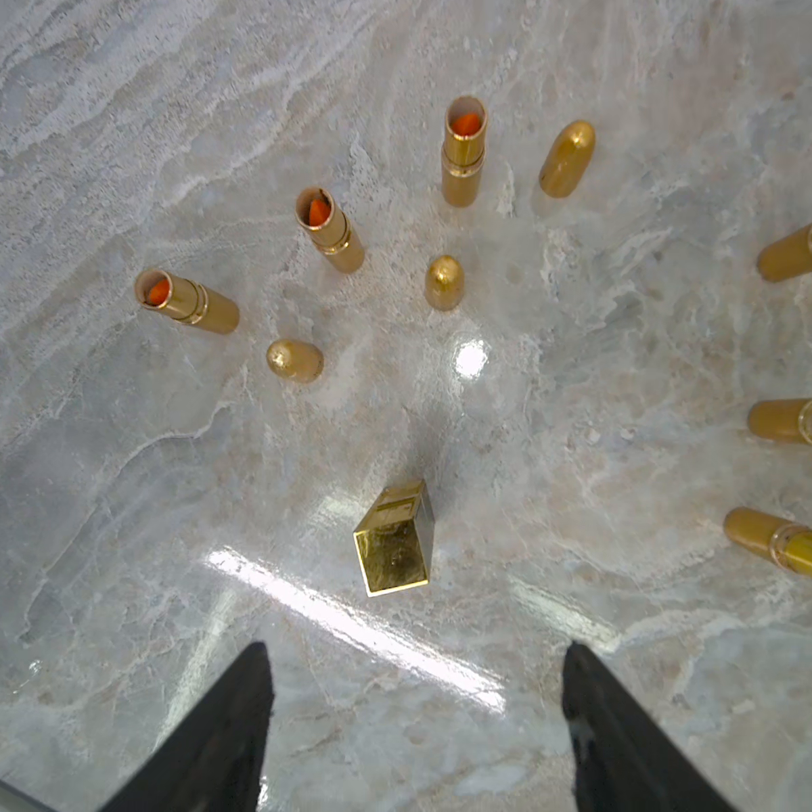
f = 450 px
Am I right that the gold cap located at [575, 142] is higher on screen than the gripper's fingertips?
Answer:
Yes
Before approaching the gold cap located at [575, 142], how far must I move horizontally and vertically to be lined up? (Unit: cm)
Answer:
Right by 6.3 cm; up by 9.6 cm
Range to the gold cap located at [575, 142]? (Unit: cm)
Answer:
19.5 cm
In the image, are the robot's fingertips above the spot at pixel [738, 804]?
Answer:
Yes
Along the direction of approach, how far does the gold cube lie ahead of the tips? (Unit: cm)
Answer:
6.3 cm
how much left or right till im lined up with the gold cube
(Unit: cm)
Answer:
Left by 1.1 cm
